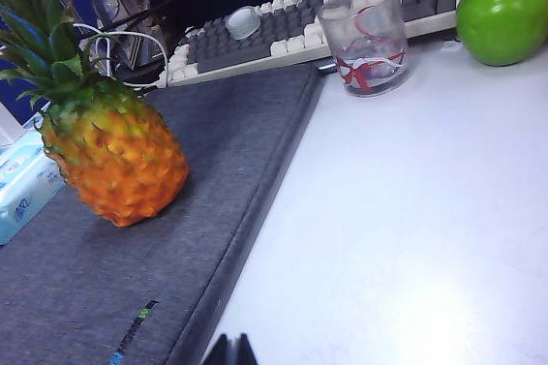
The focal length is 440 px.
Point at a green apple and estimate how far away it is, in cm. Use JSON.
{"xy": [502, 16], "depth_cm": 37.3}
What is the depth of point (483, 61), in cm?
41.2
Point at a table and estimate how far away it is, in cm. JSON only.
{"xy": [423, 260], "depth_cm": 28.8}
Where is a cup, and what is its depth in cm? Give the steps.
Location: (365, 37)
Edges: (331, 52), (403, 24)
Size in pixels = √((403 − 331)² + (52 − 24)²) = 77 px
Physical size ≈ 7.2 cm
Distance = focal length × physical size ÷ size in pixels = 440 × 7.2 ÷ 77 = 41.1 cm
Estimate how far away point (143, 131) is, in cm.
36.9
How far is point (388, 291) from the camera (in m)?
0.28
